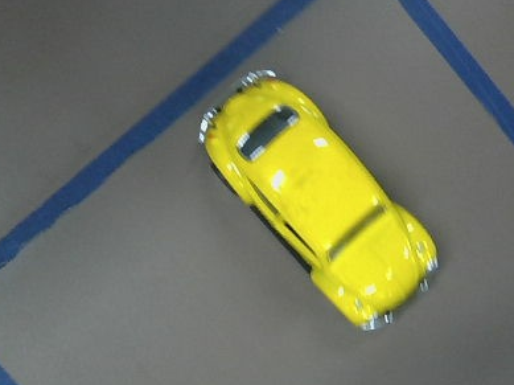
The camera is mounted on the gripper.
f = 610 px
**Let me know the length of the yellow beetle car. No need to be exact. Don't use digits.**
Eleven centimetres.

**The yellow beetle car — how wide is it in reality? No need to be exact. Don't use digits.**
Four centimetres.

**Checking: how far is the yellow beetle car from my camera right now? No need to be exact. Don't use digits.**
Twenty-three centimetres.

